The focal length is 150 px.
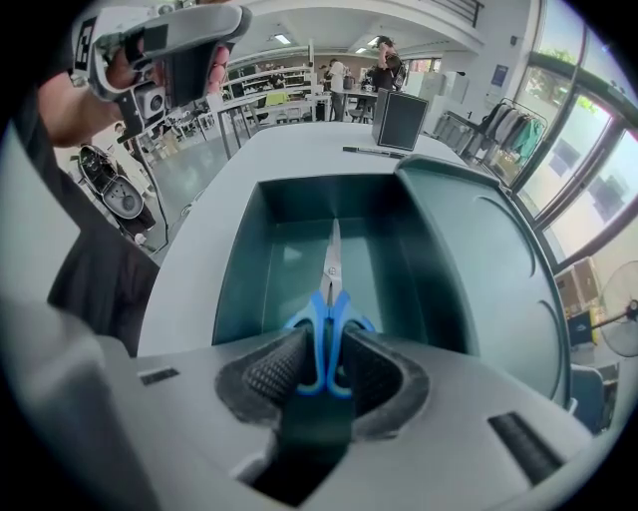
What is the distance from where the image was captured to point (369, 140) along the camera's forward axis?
30.8cm

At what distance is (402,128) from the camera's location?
0.789ft

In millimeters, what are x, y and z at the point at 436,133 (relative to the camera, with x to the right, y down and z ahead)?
(2665, -2860, 2507)

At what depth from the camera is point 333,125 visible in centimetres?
36.9

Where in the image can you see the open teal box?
[244,270]

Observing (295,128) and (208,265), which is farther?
(295,128)

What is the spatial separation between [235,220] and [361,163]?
0.750 feet

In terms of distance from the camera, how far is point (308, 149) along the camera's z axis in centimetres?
27.8

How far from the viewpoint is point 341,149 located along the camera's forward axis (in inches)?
10.87

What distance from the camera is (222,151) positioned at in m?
2.164

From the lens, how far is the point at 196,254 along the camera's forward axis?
0.153 metres

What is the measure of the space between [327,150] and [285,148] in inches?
3.74

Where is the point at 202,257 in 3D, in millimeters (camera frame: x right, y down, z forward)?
(-145, 6, 150)

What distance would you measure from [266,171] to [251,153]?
4.53 inches

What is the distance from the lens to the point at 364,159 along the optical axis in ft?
0.832

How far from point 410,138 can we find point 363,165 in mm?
154

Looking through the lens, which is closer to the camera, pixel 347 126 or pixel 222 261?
pixel 222 261
